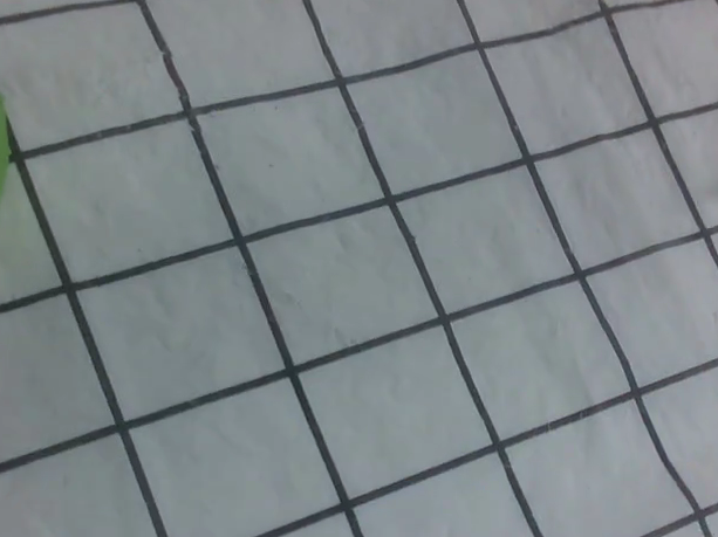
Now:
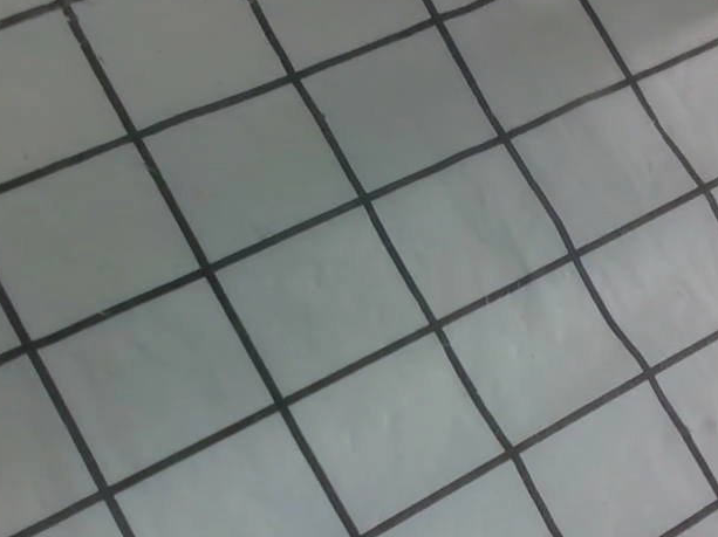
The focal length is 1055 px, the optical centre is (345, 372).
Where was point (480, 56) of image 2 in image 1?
[565, 197]
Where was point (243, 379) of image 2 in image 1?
[313, 477]
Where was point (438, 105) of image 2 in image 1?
[521, 239]
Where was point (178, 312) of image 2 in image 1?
[261, 408]
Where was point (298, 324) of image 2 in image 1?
[370, 431]
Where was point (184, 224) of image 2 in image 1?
[275, 326]
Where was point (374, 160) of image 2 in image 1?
[456, 284]
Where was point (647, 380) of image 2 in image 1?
[696, 522]
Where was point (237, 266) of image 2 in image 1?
[319, 370]
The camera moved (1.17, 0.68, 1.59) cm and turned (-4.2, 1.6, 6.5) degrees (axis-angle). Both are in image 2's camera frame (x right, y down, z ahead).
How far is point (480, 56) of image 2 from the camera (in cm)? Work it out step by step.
Same point in image 1: (565, 197)
Lens distortion: small
With the camera's turn undone = (565, 197) rotated by (4.2, -1.6, -6.5) degrees = (512, 95)
Parallax in y = 95 - 56 = 39 px
Pixels from centre = 95 - 372 = -277 px
Depth = (focal length * move down - pixels from centre * move ahead) / parallax = (1055 * 0.68 - (-277) * 1.59) / 39 = (717.4 - (-440.43)) / 39 = 1157.83 / 39 = 29.7 cm
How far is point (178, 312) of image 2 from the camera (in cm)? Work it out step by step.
Same point in image 1: (261, 408)
Lens distortion: small
With the camera's turn undone = (261, 408) rotated by (4.2, -1.6, -6.5) degrees = (232, 342)
Parallax in x = 232 - 178 = 54 px
Pixels from centre = 232 - 345 = -113 px
Depth = (focal length * move right - pixels from centre * move ahead) / parallax = (1055 * 1.17 - (-113) * 1.59) / 54 = (1234.35 - (-179.67)) / 54 = 1414.02 / 54 = 26.2 cm
